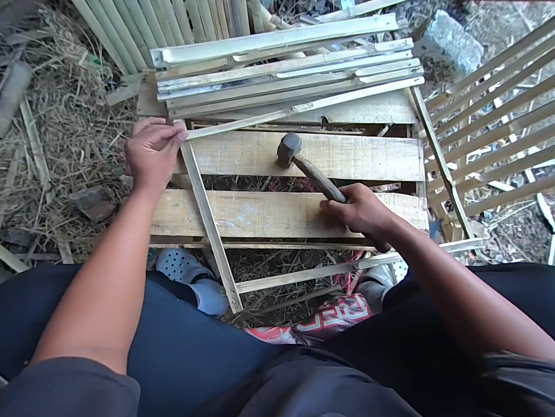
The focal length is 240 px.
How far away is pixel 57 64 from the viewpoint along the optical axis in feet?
2.336

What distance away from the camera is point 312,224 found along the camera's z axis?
47.2 centimetres

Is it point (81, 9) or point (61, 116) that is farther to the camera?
point (61, 116)

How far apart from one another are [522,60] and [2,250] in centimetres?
149.6

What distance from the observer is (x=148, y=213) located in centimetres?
40.1

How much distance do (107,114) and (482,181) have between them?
115.4 cm

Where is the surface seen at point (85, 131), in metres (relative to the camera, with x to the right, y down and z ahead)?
(-0.620, -0.249, 0.770)

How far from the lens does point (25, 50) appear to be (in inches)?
28.65

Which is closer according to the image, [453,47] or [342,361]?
[342,361]

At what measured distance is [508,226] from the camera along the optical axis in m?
0.862

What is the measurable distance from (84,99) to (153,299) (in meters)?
0.705

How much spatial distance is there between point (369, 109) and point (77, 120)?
2.882ft

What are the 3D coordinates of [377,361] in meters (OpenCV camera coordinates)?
(0.197, 0.303, 0.471)

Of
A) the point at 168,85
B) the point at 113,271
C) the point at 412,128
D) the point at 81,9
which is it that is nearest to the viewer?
the point at 113,271

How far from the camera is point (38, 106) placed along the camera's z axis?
75.3 centimetres

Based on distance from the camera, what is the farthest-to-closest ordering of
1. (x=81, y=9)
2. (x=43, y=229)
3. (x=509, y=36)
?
(x=509, y=36) > (x=43, y=229) > (x=81, y=9)

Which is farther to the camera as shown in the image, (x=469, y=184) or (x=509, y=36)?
(x=509, y=36)

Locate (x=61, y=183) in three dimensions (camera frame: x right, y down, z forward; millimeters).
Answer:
(-668, -79, 738)

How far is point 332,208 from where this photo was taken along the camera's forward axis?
421mm

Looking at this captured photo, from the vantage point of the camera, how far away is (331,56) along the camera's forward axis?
0.481m

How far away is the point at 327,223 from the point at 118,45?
2.606 ft

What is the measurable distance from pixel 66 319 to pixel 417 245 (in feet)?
1.525

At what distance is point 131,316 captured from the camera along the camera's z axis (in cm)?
32.5
